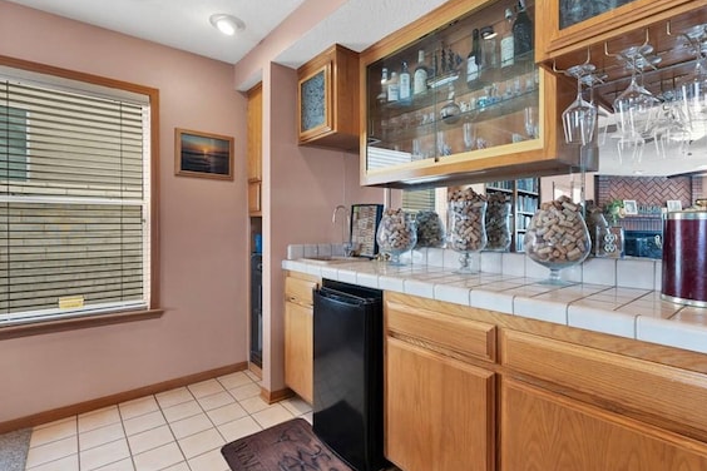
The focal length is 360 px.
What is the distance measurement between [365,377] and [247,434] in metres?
0.94

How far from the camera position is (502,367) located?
1237 millimetres

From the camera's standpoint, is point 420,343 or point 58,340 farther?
point 58,340

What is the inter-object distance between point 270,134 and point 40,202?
1.46 meters

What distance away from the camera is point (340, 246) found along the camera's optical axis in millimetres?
2838

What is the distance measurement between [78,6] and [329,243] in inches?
85.4

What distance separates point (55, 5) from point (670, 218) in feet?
10.7

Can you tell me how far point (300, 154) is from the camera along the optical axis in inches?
103

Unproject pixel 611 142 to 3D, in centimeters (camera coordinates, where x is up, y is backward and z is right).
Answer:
(38, -141, 104)

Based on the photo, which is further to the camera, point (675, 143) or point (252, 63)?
point (252, 63)

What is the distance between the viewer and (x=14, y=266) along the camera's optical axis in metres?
2.18

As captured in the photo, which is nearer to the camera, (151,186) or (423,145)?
(423,145)

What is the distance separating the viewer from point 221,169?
9.49 ft

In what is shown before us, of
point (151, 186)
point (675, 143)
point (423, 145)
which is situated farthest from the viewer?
point (151, 186)

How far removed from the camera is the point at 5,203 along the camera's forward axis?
7.06 feet

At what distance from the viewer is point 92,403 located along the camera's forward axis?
2397 millimetres

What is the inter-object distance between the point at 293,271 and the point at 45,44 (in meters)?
2.10

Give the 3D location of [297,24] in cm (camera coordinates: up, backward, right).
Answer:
(129, -215, -34)

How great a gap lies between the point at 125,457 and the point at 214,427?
0.45 meters

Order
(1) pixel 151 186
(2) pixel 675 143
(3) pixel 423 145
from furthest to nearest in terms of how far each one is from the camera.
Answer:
(1) pixel 151 186 > (3) pixel 423 145 > (2) pixel 675 143

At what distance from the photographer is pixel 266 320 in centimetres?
255

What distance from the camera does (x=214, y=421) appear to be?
2263 mm

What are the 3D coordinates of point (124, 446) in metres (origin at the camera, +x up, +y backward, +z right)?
(-1.16, -2.01, -1.25)
